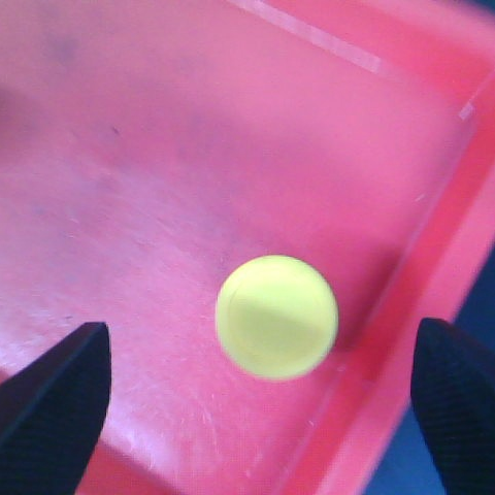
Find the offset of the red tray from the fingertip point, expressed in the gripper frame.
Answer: Along the gripper's own axes, the red tray is offset from the fingertips by 55 millimeters to the left, 19 millimeters up and 157 millimeters forward.
